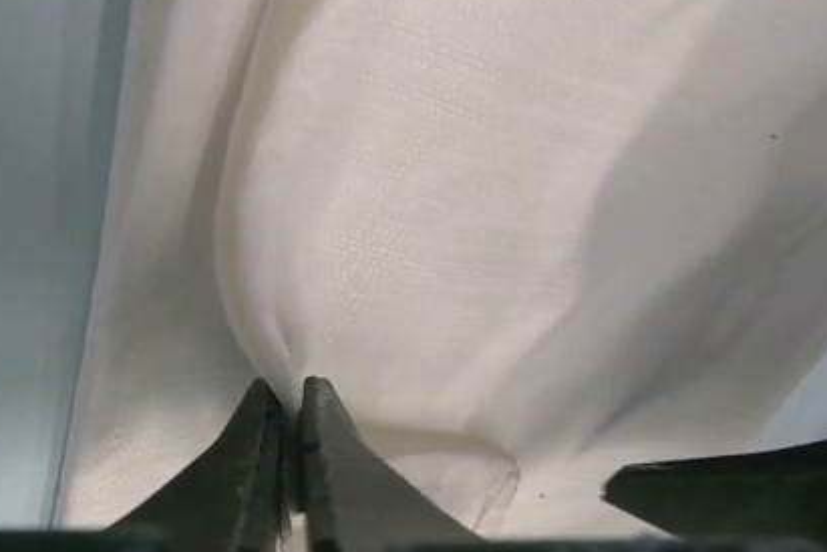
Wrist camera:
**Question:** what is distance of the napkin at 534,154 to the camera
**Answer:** 151 millimetres

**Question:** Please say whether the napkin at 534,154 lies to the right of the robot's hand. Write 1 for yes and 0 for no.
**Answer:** 1

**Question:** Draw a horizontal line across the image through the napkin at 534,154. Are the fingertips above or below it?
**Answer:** below

